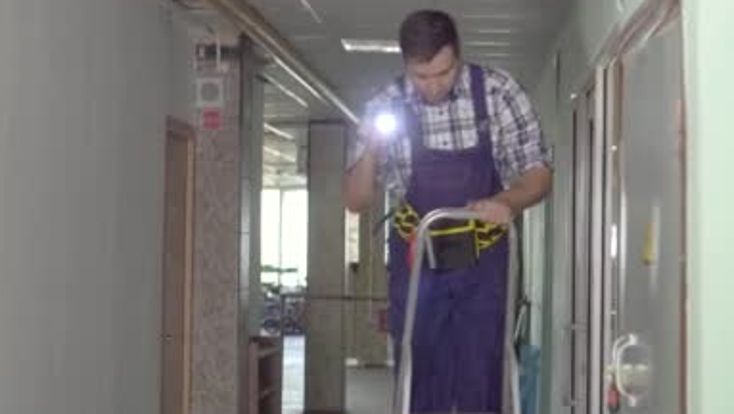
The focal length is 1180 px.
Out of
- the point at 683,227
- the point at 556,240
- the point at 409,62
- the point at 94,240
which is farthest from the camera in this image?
the point at 556,240

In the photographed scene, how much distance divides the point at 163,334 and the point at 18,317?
2616 mm

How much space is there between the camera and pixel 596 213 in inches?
170

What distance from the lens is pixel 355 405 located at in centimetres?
1167

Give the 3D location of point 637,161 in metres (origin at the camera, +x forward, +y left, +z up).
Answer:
(3.12, -0.72, 0.12)

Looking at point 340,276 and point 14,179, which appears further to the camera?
point 340,276

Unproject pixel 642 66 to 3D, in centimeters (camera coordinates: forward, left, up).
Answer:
(311, -73, 37)

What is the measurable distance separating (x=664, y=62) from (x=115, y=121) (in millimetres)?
2979

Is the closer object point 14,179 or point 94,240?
point 14,179

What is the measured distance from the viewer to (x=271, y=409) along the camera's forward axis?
7548 mm

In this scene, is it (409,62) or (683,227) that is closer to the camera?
(683,227)

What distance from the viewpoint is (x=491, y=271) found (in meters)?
3.12

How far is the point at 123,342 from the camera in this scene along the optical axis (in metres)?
5.35

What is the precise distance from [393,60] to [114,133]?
316 cm

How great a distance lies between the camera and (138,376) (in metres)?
5.64

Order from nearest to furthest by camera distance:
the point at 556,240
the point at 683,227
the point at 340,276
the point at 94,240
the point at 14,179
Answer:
the point at 683,227 < the point at 14,179 < the point at 94,240 < the point at 556,240 < the point at 340,276

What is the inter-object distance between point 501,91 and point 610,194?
82 centimetres

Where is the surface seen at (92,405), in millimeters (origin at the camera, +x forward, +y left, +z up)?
(4907, 1134, -821)

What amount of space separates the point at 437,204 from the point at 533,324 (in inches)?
210

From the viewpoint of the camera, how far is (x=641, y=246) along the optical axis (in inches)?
120

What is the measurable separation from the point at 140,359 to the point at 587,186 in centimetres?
232

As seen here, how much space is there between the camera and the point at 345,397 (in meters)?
11.8

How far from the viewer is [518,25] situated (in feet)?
21.4
